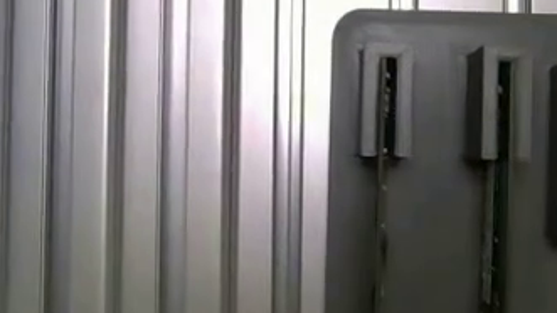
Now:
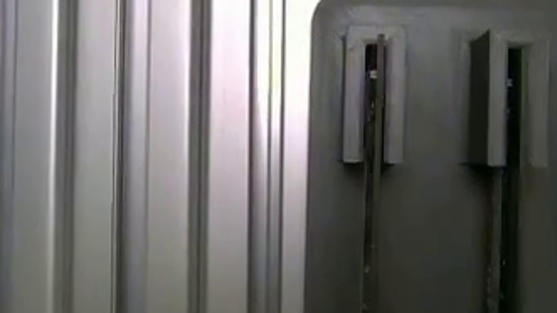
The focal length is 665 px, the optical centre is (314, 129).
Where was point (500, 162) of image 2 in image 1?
[492, 156]
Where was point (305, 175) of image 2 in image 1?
[326, 167]
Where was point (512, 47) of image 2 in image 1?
[502, 61]
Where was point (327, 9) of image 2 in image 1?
[345, 26]
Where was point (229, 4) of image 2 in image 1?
[258, 21]
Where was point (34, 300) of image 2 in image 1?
[90, 277]
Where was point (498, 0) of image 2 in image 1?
[490, 19]
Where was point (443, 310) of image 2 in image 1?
[443, 283]
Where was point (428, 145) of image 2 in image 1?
[429, 142]
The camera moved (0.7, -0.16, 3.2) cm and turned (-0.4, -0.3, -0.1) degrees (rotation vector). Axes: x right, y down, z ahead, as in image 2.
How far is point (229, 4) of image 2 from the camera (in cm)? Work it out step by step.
In image 1: (258, 21)
Lens distortion: small
With the camera's turn undone = (258, 21) rotated by (0.4, 0.3, 0.1) degrees = (262, 16)
Disparity in x = 262 - 229 = 33 px
Pixels from centre = 262 - 314 = -52 px
Depth = (focal length · move right - pixels from centre · move ahead) / disparity = (665 · 0.7 - (-52) · 3.2) / 33 = (465.5 - (-166.4)) / 33 = 631.9 / 33 = 19.1 cm
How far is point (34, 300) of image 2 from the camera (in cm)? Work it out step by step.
In image 1: (90, 277)
Lens distortion: small
With the camera's turn undone = (90, 277) rotated by (0.4, 0.3, 0.1) degrees = (94, 271)
Disparity in x = 94 - 34 = 60 px
Pixels from centre = 94 - 314 = -220 px
Depth = (focal length · move right - pixels from centre · move ahead) / disparity = (665 · 0.7 - (-220) · 3.2) / 60 = (465.5 - (-704)) / 60 = 1169.5 / 60 = 19.5 cm
